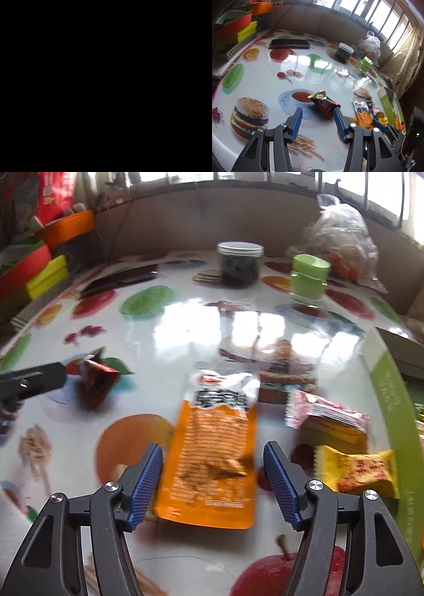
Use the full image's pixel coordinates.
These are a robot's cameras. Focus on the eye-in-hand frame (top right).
### Estimate the camera's range to the spot at (314, 74). Report lengths in centimeters.
21.8 cm

### Looking at this photo, what's the depth of the worktop near (265, 82) (centimeters)?
15.8 cm

### If I'm looking through this camera, how far away is the spot at (336, 70) (centimeters)?
26.2 cm

### Identify whichever of the red-black snack packet near (324, 104) and the spot at (343, 45) lies farther from the camera.
The spot at (343, 45)

### Which would the camera see as farther away: the spot at (350, 107) or the spot at (327, 129)?
The spot at (350, 107)

### Say which is nearer to the lens: the spot at (304, 94) or the spot at (346, 71).
The spot at (304, 94)

### I need the actual distance from the worktop near (265, 82) to the red-black snack packet near (324, 104), not the on-screen one. Report lengths in centimeters.
14.0 cm

### What's the as-the-crow-flies distance from the spot at (343, 45) to the spot at (314, 74) (centimeters)?
20.4 cm

